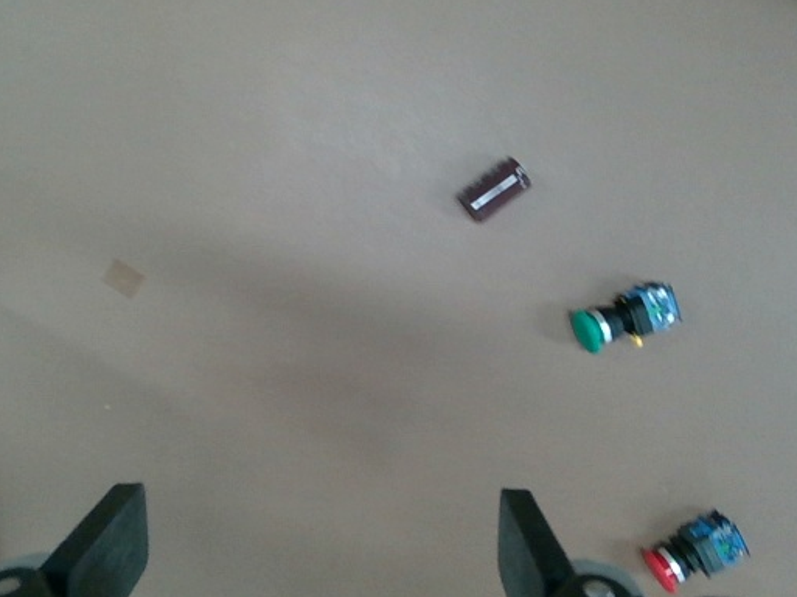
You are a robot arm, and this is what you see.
Question: What does the red-capped button at x=690, y=552 measure lengthwise? I need it in cm. Number only.
Answer: 8.1

Question: From where this photo was taken, how far away is the red-capped button at x=690, y=552? I need it in cm. Number only.
Answer: 51.9

